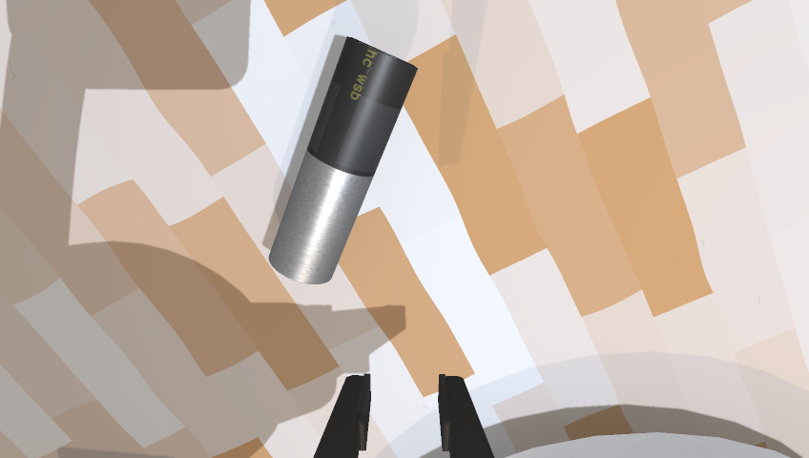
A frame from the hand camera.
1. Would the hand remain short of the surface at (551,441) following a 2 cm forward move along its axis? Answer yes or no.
yes
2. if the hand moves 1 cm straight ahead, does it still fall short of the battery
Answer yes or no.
yes
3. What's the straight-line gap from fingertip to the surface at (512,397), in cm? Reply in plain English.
The surface at (512,397) is located 7.0 cm from the end effector's fingertips.
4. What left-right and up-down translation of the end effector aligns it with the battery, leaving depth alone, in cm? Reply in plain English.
To line the gripper up with the battery, it should move 1.7 cm to the left and 5.7 cm up.
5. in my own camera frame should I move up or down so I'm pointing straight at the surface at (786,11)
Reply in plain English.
Pointing the TCP at the surface at (786,11) means moving it in the image up.
